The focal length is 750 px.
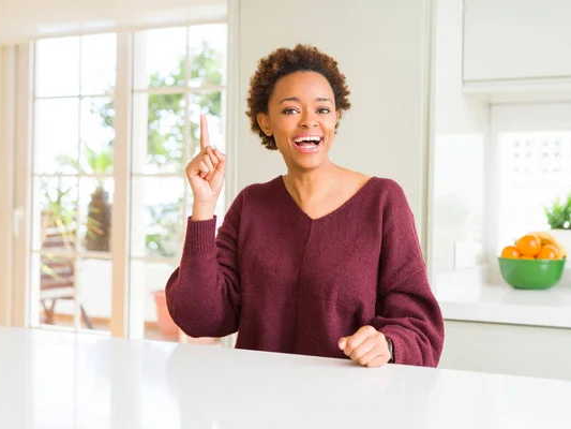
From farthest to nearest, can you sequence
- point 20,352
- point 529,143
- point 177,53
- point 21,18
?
point 177,53, point 21,18, point 529,143, point 20,352

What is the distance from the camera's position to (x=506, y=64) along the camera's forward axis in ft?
8.10

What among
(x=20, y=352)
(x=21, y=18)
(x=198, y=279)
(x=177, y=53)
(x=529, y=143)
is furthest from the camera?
(x=177, y=53)

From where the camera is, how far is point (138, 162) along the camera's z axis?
12.0ft

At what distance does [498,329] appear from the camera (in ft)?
7.31

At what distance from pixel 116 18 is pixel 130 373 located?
8.45 feet

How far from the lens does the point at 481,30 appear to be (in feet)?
8.22

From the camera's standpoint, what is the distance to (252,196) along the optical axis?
157 cm

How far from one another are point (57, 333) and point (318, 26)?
1514mm

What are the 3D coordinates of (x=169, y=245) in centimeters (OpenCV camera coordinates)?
(-120, 32, 786)

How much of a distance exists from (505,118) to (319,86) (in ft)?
5.48

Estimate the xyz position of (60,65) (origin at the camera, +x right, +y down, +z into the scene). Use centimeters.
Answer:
(-180, -119, 604)

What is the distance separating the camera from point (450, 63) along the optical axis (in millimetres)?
2429

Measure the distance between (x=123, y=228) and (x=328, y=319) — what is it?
7.74 feet

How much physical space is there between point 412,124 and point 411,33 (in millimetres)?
285

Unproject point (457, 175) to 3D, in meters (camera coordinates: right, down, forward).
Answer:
(0.59, -0.13, 2.58)

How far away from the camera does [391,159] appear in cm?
239

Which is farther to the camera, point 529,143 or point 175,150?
point 175,150

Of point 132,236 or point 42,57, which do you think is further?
point 42,57

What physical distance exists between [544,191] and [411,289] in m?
1.74

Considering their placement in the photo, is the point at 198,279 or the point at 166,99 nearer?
the point at 198,279

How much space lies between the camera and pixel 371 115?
241 cm

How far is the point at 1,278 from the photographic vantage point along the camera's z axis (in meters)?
3.84
